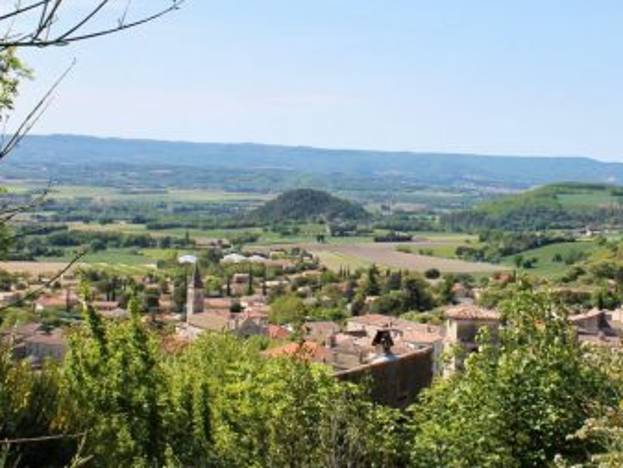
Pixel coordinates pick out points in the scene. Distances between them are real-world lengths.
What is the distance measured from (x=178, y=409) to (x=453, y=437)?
2967mm

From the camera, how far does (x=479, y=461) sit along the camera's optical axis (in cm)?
931

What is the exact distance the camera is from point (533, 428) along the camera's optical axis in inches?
364

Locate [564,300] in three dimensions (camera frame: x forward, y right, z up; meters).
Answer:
(11.31, 2.96, -0.78)

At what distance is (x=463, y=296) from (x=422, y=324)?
18.0 metres

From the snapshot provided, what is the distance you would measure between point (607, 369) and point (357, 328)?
17.7 m

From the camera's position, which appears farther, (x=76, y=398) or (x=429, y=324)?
(x=429, y=324)

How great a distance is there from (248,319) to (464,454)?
916 inches

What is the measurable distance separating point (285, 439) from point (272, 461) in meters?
0.57

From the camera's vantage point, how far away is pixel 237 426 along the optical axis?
34.9ft

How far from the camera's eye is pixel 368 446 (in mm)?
9746

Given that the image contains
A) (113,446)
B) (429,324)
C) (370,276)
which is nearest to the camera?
(113,446)

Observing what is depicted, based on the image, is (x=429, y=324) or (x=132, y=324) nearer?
(x=132, y=324)

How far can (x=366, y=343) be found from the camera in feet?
73.6

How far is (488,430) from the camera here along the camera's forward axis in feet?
30.4

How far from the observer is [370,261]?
225 feet

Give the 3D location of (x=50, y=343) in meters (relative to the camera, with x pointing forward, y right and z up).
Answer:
(23.38, -5.80, -2.41)

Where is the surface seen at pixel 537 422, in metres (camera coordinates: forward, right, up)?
(9.18, 2.12, -1.76)

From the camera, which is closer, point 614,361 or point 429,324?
point 614,361

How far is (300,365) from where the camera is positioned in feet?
32.0

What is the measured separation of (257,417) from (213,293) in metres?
38.2

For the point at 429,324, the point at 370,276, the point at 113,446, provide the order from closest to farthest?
the point at 113,446 → the point at 429,324 → the point at 370,276

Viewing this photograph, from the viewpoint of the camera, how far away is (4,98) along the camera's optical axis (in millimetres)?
9599
